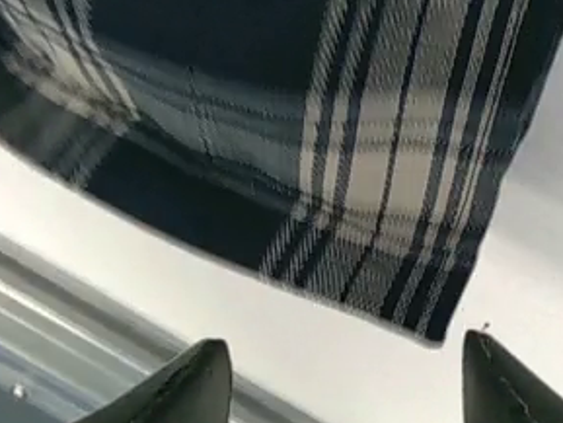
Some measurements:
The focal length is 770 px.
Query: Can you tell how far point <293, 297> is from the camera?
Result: 31.4 centimetres
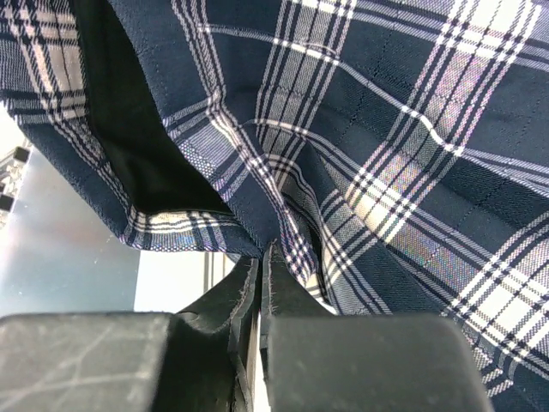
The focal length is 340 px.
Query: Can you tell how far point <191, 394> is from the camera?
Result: 4.5 centimetres
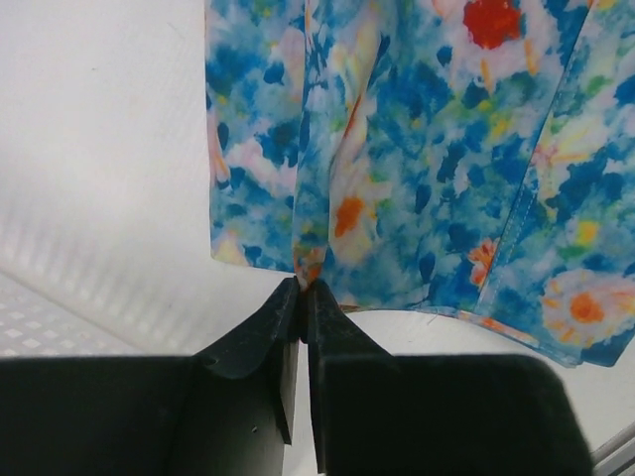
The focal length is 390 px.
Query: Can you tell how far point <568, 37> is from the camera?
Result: 14.6 centimetres
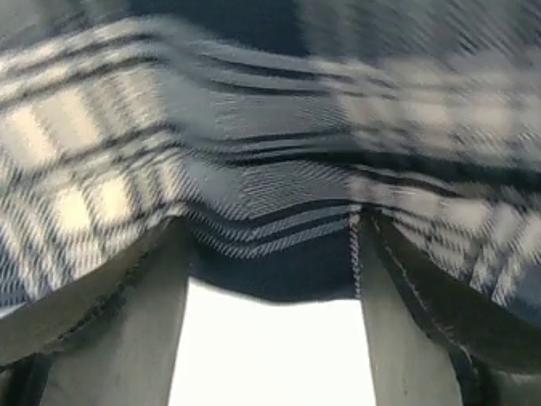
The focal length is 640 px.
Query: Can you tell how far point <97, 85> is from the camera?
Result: 17.8 centimetres
